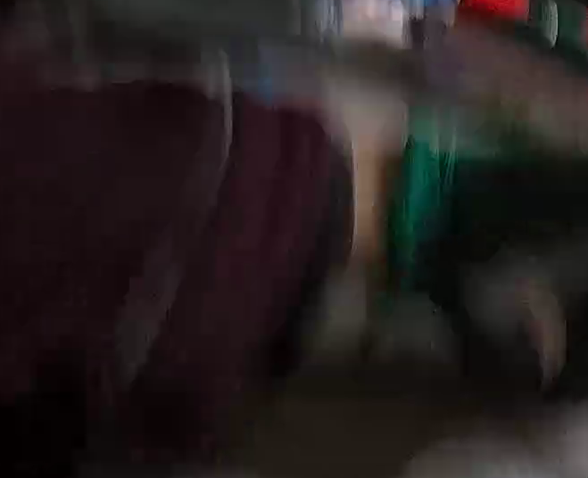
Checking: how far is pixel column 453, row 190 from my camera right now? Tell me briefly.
Estimated at 0.238 m.
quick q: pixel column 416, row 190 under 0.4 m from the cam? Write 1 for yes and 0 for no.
1
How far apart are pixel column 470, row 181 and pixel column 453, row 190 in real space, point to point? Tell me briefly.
~0.007 m
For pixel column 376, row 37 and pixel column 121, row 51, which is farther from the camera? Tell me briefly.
Pixel column 376, row 37, by depth.
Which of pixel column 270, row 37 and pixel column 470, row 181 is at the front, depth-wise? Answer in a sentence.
Pretty sure it's pixel column 470, row 181.
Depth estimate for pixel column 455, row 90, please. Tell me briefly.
Approximately 0.517 m.
